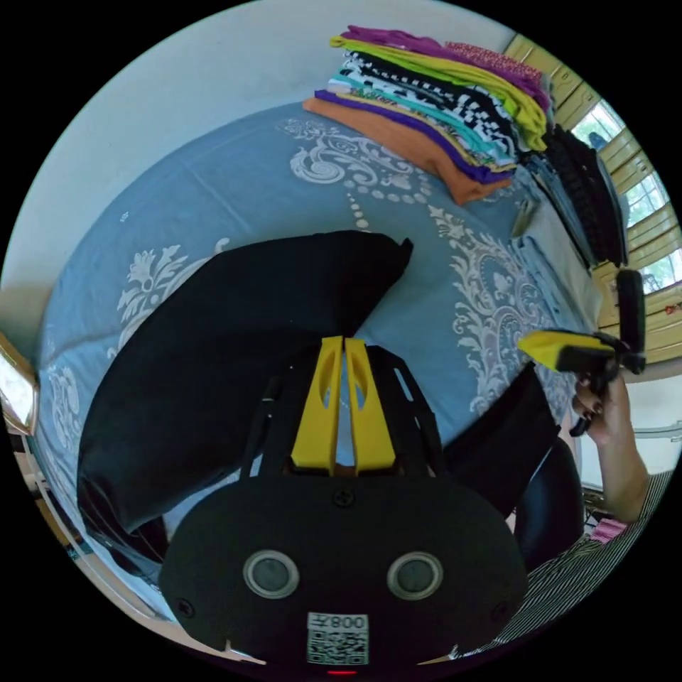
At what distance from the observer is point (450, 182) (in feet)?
1.190

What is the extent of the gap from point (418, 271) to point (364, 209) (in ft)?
0.571

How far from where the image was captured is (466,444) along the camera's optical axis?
1.085ft

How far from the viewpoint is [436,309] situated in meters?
0.355

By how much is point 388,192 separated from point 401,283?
0.792 feet

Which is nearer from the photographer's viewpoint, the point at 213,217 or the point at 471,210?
the point at 213,217

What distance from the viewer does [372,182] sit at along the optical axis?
14.77 inches

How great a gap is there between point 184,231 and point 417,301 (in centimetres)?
50.4

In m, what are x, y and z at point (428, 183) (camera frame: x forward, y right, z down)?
(0.403, 0.227, -0.440)

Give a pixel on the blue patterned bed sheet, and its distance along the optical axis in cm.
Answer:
(455,284), 36.7 cm

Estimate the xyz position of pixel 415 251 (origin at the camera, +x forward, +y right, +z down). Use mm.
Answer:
(363, 145, -192)

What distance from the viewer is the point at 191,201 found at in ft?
0.994

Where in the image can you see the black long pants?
[234, 369]

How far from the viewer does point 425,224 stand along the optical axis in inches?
14.86

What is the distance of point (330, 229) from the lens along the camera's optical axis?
34.2 cm

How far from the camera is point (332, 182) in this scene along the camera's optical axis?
1.180 feet

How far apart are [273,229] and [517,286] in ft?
2.006
